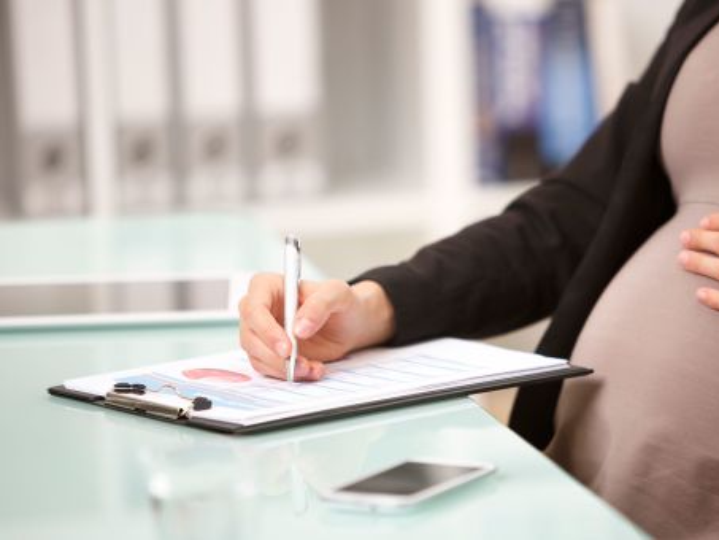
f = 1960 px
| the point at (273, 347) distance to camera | 1.40m |
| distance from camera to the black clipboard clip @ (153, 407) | 1.31m |
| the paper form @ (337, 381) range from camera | 1.40m |
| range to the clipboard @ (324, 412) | 1.30m |
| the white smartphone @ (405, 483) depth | 1.16m |
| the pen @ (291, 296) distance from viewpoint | 1.42m |
